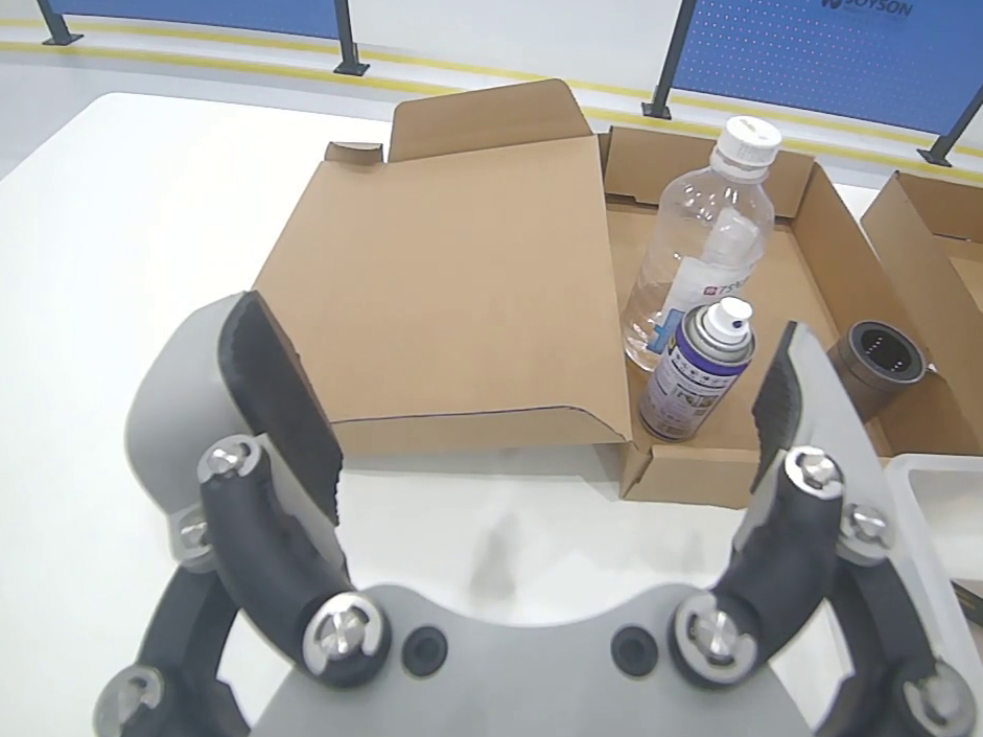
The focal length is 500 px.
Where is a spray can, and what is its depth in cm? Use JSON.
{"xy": [702, 372], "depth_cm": 27.5}
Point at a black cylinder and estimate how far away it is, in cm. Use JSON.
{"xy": [879, 355], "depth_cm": 32.6}
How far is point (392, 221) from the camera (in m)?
0.418
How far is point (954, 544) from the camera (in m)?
0.304
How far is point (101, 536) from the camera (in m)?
0.255
